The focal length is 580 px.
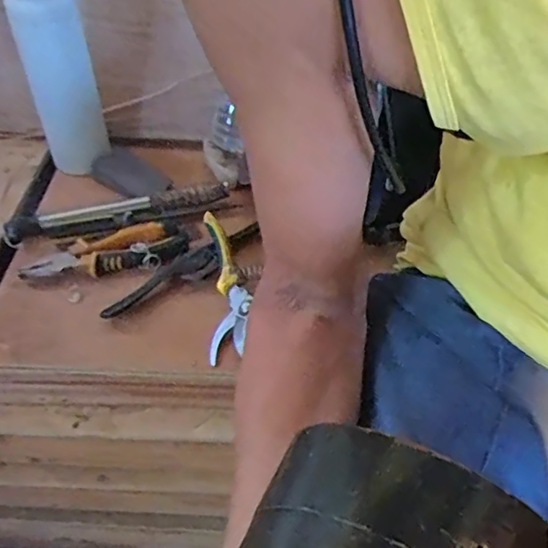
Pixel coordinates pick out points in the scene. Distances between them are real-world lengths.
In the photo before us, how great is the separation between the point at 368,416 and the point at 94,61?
1.569 feet

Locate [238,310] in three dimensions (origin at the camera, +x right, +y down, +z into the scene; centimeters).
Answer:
(-3.2, 3.3, 51.8)

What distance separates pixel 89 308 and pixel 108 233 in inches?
3.40

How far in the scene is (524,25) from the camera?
0.639ft

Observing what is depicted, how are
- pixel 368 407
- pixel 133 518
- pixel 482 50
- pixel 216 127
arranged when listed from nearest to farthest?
1. pixel 482 50
2. pixel 368 407
3. pixel 133 518
4. pixel 216 127

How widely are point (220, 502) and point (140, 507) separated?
0.08m

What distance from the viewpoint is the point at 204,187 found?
2.053 ft

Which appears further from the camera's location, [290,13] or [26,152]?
[26,152]

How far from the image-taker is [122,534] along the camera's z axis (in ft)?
1.96

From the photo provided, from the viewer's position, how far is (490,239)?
0.36 metres

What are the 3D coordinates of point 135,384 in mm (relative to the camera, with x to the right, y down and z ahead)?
(-123, 100, 515)

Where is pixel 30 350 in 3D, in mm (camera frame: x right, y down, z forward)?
(-217, 69, 518)

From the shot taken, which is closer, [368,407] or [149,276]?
[368,407]

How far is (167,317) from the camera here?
1.785ft

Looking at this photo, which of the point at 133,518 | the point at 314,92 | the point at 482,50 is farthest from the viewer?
the point at 133,518

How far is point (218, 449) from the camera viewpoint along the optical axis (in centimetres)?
52.4

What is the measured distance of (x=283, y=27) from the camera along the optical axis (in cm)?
23.9

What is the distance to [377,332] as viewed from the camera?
435 mm

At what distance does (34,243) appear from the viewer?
57.7 cm

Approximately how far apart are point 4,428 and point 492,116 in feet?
1.65

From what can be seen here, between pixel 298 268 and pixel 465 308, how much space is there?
0.412 ft

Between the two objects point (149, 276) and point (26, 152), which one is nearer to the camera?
point (149, 276)

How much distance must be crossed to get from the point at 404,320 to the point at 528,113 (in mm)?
216
